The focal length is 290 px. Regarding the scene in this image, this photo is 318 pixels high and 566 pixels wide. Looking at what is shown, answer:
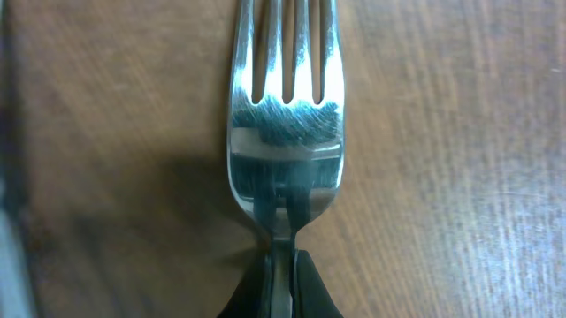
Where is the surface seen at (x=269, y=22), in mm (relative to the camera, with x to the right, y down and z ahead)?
(-3, -33, 70)

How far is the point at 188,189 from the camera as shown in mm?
88

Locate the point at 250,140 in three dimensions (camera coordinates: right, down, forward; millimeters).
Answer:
(-8, -4, 75)

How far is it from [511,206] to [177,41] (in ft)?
0.368

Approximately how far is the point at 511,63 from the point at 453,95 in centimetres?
1.6

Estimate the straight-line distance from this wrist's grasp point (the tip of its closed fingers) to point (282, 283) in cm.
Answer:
1.1

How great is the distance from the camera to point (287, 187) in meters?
0.077

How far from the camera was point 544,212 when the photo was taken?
93mm

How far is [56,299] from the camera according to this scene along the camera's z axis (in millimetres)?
103

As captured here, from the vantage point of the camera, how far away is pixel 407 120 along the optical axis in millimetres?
81

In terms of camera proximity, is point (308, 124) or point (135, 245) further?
point (135, 245)

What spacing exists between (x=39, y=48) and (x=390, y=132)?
0.096 m

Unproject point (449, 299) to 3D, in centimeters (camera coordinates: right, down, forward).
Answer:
(6.3, 5.3, 10.6)

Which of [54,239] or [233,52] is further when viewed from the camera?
[54,239]

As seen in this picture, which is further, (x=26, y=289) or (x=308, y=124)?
(x=26, y=289)

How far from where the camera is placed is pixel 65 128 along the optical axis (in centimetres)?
8.1

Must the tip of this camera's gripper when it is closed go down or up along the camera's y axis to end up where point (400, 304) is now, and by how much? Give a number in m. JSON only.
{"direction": "down", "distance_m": 0.020}

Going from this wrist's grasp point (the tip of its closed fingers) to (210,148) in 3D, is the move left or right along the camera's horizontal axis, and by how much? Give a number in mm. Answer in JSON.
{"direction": "left", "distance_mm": 20}

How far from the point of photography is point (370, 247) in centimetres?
9.7

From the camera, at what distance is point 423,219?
0.093 m

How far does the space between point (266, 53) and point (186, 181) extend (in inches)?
1.75

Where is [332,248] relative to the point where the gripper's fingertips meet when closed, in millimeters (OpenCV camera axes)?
(18, -4, 2)

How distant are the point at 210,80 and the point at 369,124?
0.150 feet

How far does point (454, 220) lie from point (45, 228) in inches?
5.24

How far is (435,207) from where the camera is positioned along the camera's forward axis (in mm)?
91
